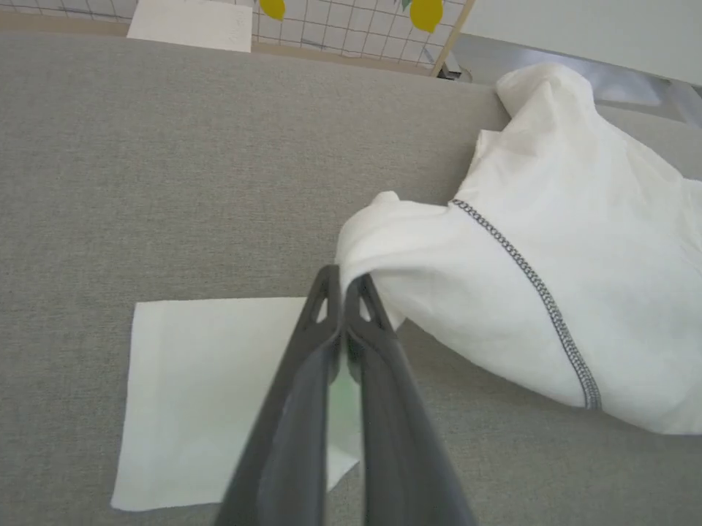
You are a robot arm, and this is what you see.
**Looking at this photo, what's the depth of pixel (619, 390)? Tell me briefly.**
Its depth is about 19.6 centimeters.

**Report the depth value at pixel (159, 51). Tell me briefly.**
30.9 centimeters, roughly.

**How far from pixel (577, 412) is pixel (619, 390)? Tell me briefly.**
I get 6.6 centimeters.

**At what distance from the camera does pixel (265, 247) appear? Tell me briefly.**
I'd say 24.1 centimeters.

